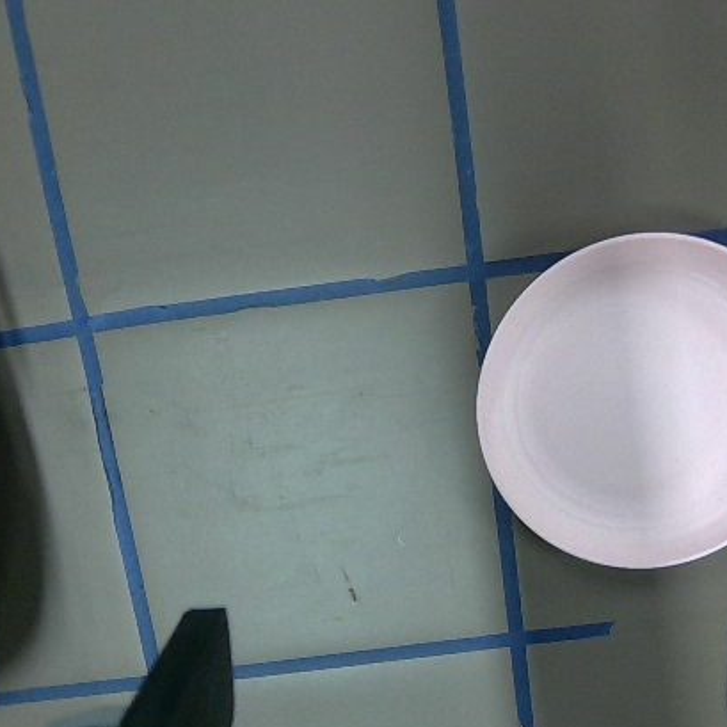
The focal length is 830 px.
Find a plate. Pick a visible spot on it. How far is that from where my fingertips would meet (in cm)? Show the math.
Where the fingertips would meet: at (479, 625), depth ≈ 15.9 cm
Plate: at (647, 395), depth ≈ 50.6 cm
Ahead = object depth - fingertip depth = 50.6 - 15.9 = 34.7 cm
Right of the fingertips ≈ 12.7 cm
Down from the fingertips ≈ -5.6 cm
Total distance = sqrt(ahead^2 + right^2 + down^2) = sqrt(34.7^2 + 12.7^2 + (-5.6)^2) = 37.4 cm
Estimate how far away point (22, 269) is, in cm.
49.6
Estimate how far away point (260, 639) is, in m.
0.546
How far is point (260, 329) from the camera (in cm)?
50.3
